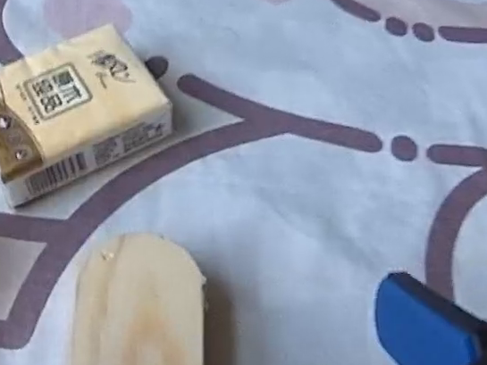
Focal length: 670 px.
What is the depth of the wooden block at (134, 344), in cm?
22.3
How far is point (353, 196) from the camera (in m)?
0.267
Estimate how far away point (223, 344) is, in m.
0.231
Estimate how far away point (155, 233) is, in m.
0.260
